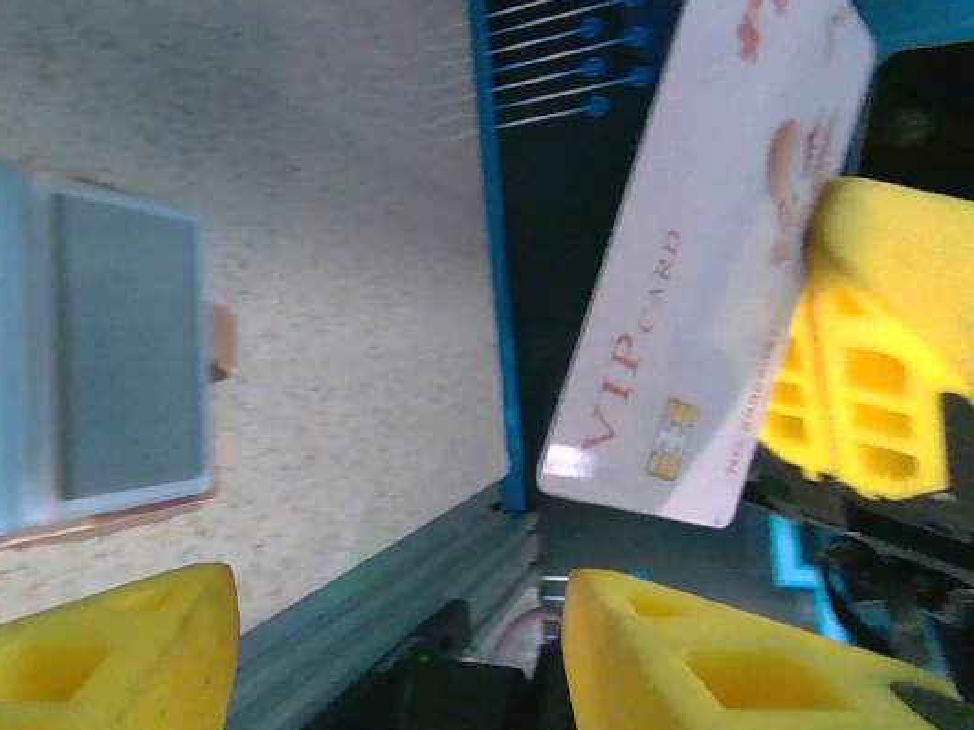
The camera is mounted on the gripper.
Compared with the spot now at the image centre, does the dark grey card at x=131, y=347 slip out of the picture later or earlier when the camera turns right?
earlier

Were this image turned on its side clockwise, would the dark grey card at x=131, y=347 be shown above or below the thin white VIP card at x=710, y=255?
above

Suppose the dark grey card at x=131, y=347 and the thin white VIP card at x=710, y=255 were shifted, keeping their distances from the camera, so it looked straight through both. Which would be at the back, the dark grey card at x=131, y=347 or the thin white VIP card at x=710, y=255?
the dark grey card

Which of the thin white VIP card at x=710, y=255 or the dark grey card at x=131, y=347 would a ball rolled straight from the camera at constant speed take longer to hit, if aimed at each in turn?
the dark grey card

